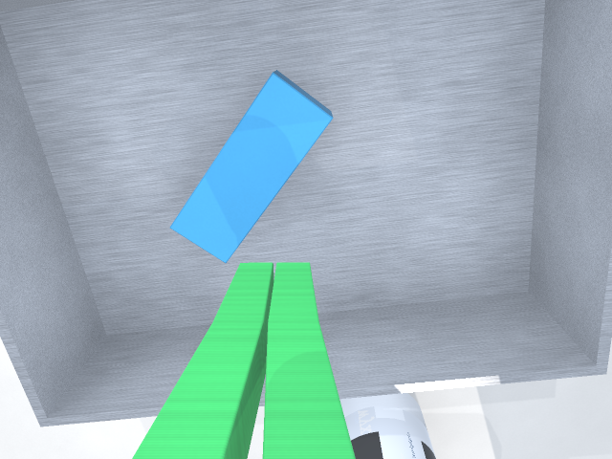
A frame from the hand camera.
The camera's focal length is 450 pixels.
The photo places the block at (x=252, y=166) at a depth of 16 cm.
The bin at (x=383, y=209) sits 19 cm from the camera.
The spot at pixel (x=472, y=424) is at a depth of 24 cm.
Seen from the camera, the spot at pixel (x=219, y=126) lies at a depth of 18 cm.
